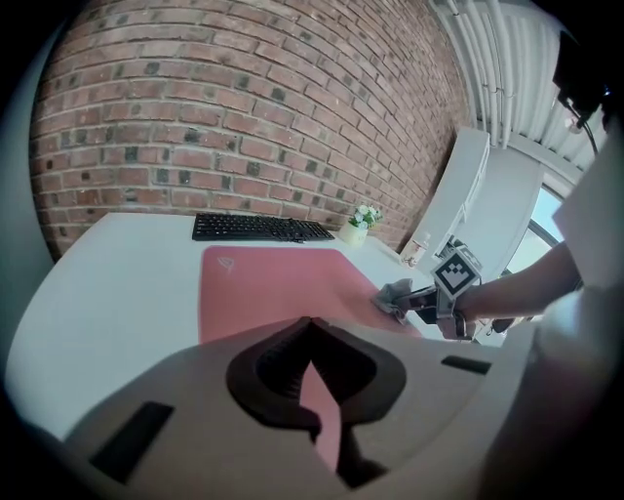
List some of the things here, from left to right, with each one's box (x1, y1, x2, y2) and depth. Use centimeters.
black keyboard: [192, 213, 334, 242]; 32.0 cm
pink desk mat: [199, 247, 420, 470]; 23.2 cm
white flower pot: [338, 223, 368, 248]; 58.6 cm

